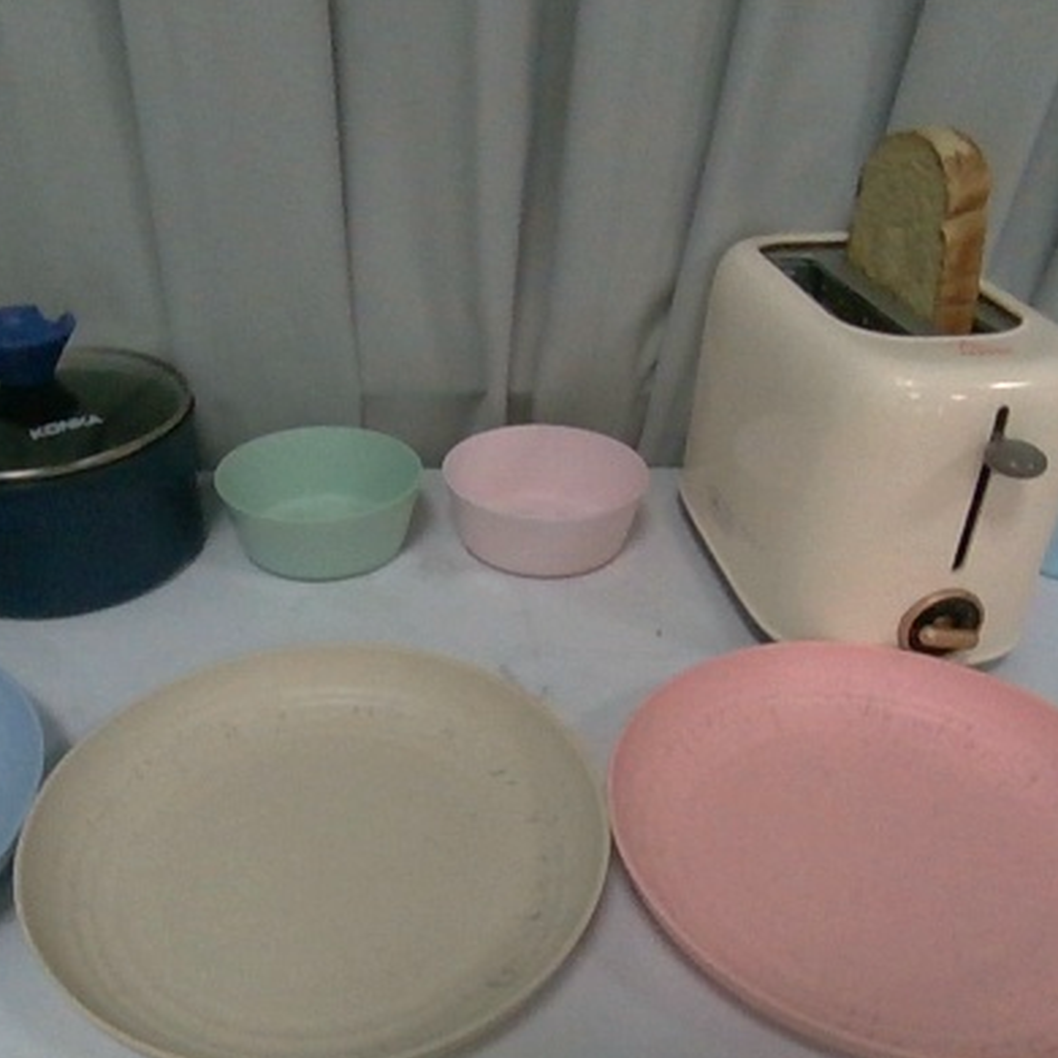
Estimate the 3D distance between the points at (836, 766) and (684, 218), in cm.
32.2
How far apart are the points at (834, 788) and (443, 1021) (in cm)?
21.4
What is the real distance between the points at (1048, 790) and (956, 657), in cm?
7.3
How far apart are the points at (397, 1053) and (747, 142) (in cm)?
48.8
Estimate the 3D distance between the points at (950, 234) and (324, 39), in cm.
32.4
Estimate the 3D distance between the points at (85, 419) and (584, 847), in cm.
33.6
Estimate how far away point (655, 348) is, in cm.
64.7
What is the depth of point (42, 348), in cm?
55.9
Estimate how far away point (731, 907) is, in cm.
40.8
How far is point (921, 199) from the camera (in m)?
0.504
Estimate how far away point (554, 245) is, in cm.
60.1
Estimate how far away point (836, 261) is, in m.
0.580
